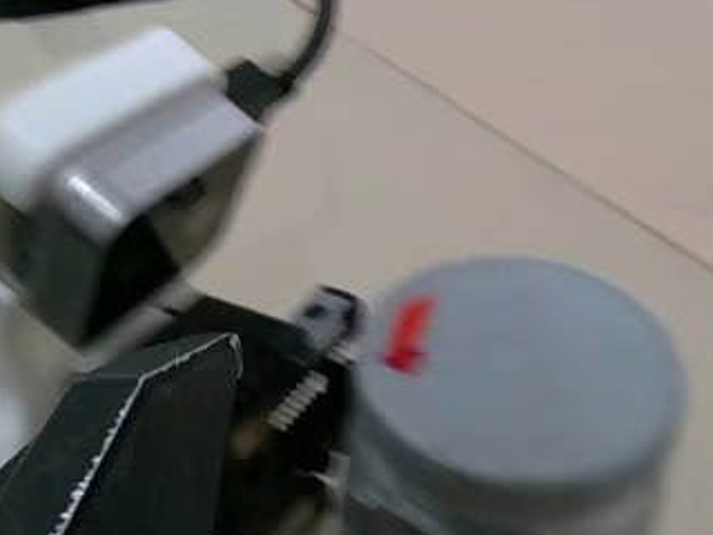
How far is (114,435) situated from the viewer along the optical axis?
71 mm

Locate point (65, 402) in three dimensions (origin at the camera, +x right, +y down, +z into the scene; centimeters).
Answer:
(-2.4, 1.1, 7.6)

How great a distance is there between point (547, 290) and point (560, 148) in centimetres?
32.9

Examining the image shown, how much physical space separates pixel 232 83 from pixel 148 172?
3.5 cm

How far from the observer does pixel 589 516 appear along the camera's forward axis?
5.26 inches

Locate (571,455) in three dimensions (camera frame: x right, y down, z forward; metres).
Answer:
(0.033, 0.029, 0.132)

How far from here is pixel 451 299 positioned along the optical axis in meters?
0.155

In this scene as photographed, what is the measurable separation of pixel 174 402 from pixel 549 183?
1.243ft

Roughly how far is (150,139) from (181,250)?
0.030 metres

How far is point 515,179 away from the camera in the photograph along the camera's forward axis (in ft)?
1.446

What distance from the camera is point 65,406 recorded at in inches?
2.97

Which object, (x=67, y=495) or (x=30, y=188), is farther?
(x=30, y=188)

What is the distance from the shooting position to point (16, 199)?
14.8 centimetres

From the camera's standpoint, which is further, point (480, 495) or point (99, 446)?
point (480, 495)

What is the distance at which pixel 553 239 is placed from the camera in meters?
0.394

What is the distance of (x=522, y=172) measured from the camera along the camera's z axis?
44.8 centimetres

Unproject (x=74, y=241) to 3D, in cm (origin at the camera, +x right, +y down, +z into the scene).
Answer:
(-4.6, -0.4, 15.0)

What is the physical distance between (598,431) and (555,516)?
0.048 ft

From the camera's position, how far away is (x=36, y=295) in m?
0.163

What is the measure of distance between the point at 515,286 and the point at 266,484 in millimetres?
70

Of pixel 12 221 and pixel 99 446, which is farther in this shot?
pixel 12 221
